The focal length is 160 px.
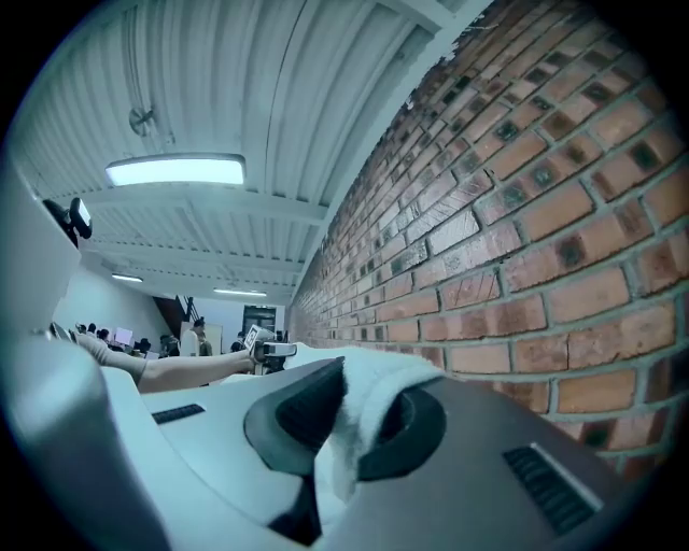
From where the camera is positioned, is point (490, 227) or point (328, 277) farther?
point (328, 277)

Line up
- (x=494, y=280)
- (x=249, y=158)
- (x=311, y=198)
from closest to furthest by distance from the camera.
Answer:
(x=494, y=280) < (x=249, y=158) < (x=311, y=198)

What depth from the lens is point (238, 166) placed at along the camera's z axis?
0.69 meters

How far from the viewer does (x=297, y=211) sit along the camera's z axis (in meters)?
1.47

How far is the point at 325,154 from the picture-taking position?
42.33 inches

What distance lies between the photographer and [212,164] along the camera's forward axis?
2.092 feet

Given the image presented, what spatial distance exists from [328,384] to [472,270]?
294 millimetres

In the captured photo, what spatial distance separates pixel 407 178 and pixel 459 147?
0.18 m

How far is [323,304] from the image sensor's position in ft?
3.77

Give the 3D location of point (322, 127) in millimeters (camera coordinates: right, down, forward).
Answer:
(-176, -1033, 869)

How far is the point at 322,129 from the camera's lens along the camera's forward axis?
2.899 feet

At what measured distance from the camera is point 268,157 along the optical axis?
103.4 cm

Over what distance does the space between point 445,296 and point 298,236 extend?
2.11m

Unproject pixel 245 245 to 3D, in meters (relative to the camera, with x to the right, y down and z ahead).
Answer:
(-1.582, -0.502, 2.252)

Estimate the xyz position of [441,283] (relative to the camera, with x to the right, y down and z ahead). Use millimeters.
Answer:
(193, 11, 307)

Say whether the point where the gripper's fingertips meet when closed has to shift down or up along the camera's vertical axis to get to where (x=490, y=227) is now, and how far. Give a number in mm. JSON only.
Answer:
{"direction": "up", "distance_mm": 139}

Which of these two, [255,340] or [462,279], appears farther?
[255,340]

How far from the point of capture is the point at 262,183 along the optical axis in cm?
126.2

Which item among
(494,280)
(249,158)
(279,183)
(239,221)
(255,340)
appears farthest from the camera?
(239,221)

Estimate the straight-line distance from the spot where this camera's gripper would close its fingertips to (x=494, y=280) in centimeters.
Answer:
26.7

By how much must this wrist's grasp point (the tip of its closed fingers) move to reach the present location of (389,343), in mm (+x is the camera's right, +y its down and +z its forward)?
(124, 135, 332)

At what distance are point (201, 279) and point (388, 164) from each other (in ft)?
15.38

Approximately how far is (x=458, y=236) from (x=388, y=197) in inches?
12.53

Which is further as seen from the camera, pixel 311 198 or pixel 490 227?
pixel 311 198

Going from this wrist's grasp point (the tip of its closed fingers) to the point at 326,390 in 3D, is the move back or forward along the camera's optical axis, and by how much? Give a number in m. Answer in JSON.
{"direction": "back", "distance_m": 0.026}

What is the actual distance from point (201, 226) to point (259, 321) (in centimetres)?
414.5

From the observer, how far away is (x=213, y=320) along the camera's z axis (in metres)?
4.87
